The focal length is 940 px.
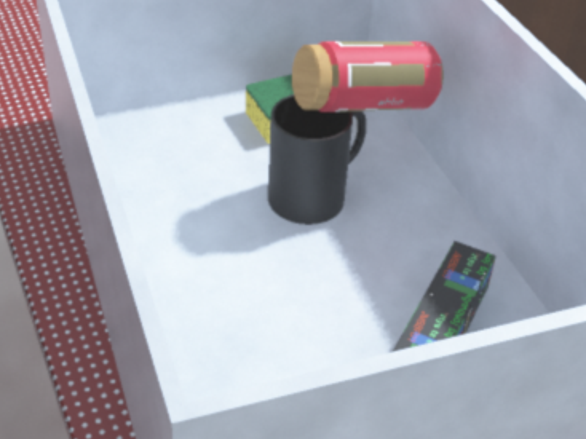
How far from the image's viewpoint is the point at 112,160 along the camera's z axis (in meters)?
1.02

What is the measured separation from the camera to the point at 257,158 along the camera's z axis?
1.03 metres

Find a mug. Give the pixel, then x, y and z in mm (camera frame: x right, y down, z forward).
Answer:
[310,163], at (16, -54, 906)

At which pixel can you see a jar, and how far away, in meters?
(366, 75), 0.879 meters

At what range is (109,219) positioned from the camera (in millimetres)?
643

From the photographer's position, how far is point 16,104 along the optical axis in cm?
109.3

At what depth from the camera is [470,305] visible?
83.1 cm

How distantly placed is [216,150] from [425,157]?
230 millimetres

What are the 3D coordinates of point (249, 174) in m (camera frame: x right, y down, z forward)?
(-0.047, -0.048, 1.013)

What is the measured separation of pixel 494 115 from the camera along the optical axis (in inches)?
35.59

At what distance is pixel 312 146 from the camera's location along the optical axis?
0.89 meters

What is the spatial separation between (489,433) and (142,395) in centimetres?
23.0

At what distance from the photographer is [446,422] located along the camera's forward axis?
61.3 cm

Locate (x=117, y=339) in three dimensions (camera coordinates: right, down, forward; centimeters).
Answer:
(-14.2, 9.6, 76.3)
